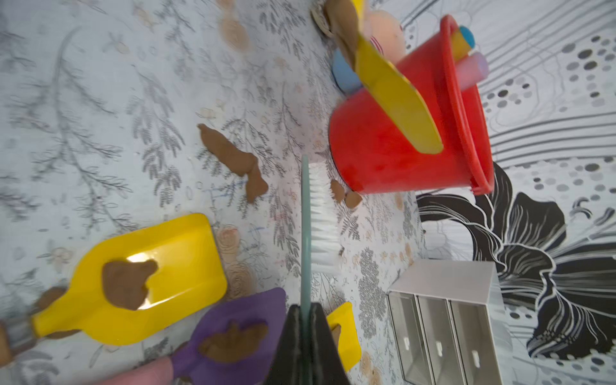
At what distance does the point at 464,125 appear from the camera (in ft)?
0.682

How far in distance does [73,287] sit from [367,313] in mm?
355

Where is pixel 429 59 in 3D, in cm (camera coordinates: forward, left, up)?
(23.4, -13.4, 13.5)

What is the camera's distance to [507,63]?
469 millimetres

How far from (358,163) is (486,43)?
46.0 cm

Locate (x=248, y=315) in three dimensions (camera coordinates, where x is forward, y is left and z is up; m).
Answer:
(0.207, 0.055, -0.110)

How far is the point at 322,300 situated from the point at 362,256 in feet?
0.367

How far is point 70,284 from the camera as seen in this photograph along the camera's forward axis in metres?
0.139

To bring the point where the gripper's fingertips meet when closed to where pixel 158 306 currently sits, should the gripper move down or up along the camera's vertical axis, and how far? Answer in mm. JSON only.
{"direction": "down", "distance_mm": 29}

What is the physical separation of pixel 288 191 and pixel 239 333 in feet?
0.492

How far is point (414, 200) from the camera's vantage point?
57.2 cm

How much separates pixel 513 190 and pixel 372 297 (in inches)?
16.32

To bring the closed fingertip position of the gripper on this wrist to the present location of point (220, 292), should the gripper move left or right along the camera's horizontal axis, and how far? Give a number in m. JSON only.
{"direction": "left", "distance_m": 0.071}

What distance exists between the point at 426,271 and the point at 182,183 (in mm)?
468

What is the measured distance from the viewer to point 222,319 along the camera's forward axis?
0.196m

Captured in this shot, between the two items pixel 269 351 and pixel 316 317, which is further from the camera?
pixel 269 351

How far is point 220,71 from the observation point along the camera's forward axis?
23.5cm

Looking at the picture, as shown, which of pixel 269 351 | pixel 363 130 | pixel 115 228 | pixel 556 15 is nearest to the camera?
pixel 115 228

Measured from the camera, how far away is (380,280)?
1.298 feet

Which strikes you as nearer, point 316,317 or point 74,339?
point 316,317

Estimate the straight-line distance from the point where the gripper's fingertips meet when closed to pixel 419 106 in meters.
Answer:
0.105

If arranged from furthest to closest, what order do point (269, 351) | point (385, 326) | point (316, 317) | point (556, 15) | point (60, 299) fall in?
point (556, 15)
point (385, 326)
point (269, 351)
point (60, 299)
point (316, 317)

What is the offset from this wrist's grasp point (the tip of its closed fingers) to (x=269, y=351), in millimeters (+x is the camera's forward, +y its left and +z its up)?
(116, 35, -94)

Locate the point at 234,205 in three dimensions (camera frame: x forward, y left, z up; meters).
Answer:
(0.223, 0.073, -0.012)

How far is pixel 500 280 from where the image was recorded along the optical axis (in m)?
0.523

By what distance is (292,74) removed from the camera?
314mm

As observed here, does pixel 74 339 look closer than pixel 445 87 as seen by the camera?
Yes
